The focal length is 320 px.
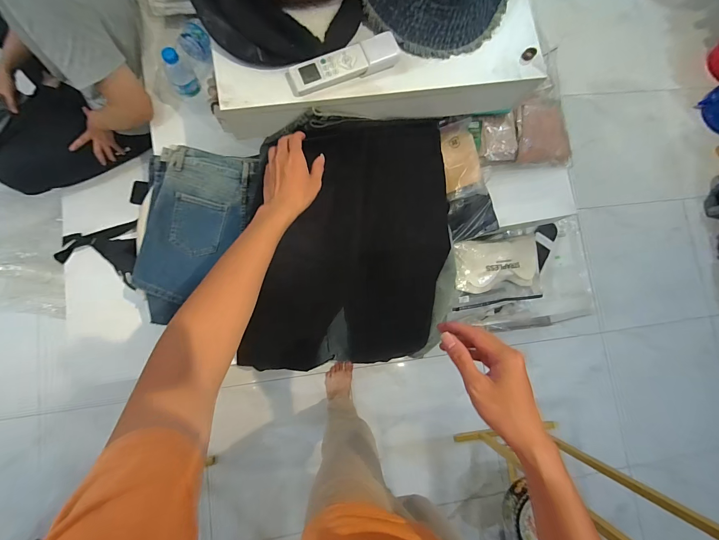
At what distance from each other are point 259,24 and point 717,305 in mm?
2281

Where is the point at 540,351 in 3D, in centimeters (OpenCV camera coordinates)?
(86.3, 38.8, 154.3)

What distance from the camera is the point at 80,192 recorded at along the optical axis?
1.044m

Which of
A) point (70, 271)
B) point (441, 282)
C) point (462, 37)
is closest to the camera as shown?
point (462, 37)

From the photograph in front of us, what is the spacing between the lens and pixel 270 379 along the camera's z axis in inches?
52.87

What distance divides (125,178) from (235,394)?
2.901ft

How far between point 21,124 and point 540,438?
4.945ft

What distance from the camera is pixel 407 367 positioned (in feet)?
4.596

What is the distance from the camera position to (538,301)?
46.20 inches

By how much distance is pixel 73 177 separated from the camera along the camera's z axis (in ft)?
3.378

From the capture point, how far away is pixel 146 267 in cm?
74.5

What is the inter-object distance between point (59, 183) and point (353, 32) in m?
1.049

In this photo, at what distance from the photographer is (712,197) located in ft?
5.273

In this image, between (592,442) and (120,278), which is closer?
(120,278)

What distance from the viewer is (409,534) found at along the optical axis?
0.490 meters

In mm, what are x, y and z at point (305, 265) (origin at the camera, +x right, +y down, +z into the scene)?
(-135, -11, 810)

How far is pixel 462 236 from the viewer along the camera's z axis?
2.771 feet

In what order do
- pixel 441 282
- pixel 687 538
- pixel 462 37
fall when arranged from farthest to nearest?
pixel 687 538
pixel 441 282
pixel 462 37

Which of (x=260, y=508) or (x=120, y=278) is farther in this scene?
(x=260, y=508)

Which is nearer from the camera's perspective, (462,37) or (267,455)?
(462,37)

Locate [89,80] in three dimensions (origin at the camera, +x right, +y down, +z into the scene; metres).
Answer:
(-0.599, -0.420, 0.716)

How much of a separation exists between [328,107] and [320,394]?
3.667 ft

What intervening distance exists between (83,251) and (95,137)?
35.5 centimetres
